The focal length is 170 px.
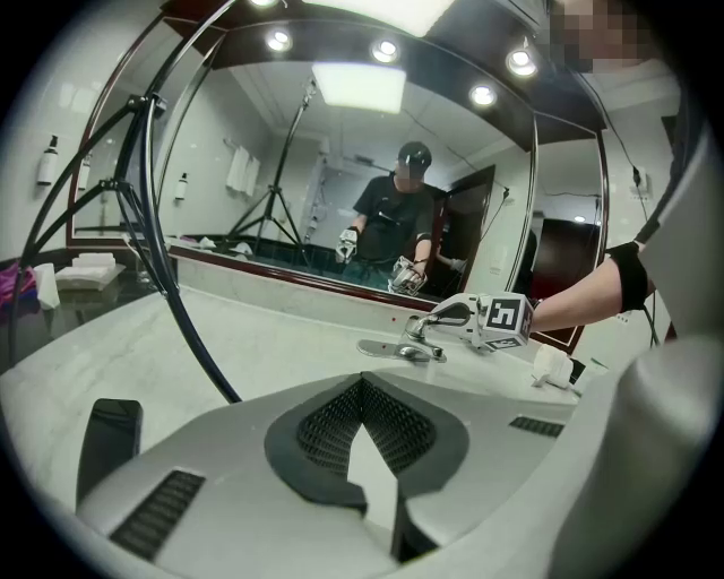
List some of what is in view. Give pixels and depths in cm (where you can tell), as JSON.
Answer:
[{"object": "faucet", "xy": [415, 338], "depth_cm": 39.9}, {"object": "phone", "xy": [106, 435]}]

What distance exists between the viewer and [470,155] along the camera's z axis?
1.237 m

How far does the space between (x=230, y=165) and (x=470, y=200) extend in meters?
2.111

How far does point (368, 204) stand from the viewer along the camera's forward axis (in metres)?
1.033

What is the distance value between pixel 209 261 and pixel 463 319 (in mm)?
689

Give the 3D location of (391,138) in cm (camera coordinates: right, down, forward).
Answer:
(32.6, -150.4, 139.2)

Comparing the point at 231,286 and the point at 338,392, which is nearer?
the point at 338,392

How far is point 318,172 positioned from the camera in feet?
5.552

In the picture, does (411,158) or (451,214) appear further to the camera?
(451,214)

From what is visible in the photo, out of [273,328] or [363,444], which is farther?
[273,328]

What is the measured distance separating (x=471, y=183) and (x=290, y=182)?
1.800 meters

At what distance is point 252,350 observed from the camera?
30.7 centimetres

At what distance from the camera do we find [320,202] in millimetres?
2121

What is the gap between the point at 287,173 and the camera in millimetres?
1539

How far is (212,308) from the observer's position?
0.388 metres

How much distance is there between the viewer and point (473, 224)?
1306 millimetres

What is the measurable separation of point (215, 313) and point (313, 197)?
2.020 meters

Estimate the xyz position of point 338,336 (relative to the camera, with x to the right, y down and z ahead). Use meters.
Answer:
(-0.057, 0.135, 0.453)
